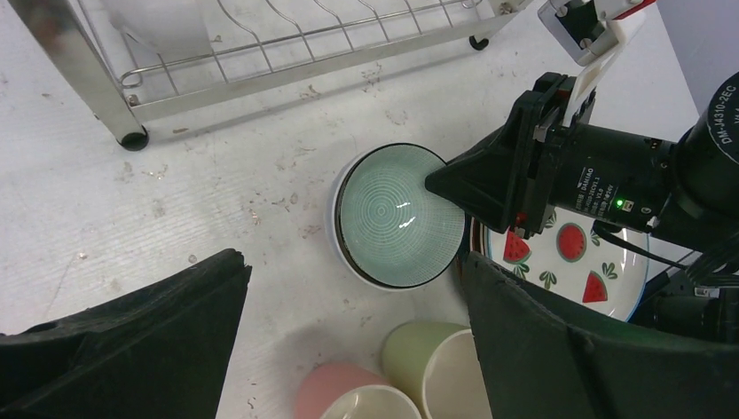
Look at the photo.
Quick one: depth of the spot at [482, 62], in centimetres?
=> Roughly 45.4 centimetres.
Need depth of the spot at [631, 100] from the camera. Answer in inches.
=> Roughly 21.3 inches.
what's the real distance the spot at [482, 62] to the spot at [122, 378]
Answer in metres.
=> Roughly 0.468 metres.
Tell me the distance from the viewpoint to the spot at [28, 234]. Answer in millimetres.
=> Roughly 277 millimetres.
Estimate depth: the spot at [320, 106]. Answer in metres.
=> Roughly 0.373 metres.
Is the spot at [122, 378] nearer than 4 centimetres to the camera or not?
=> No.
